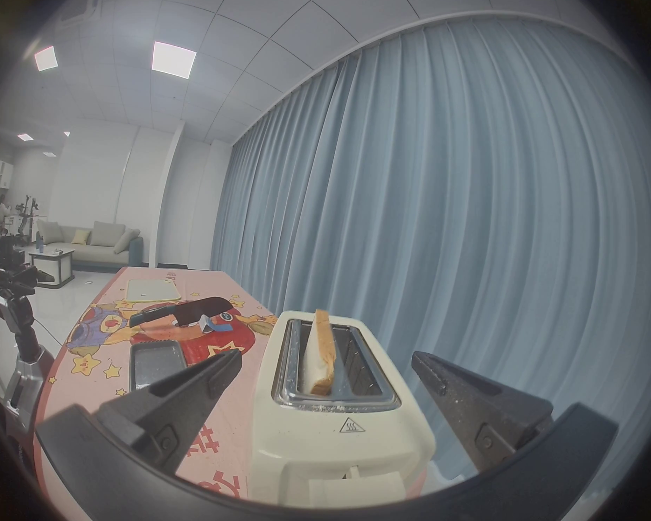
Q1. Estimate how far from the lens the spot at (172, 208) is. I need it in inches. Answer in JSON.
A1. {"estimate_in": 116}

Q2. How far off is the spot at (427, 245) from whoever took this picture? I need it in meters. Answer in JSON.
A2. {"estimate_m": 0.72}

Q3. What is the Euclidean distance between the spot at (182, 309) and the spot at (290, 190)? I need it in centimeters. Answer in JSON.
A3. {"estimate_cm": 129}

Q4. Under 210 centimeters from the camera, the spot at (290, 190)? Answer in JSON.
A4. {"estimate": true}

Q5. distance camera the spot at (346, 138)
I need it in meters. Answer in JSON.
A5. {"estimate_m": 1.08}

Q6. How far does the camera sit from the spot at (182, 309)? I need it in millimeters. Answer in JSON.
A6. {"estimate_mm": 378}

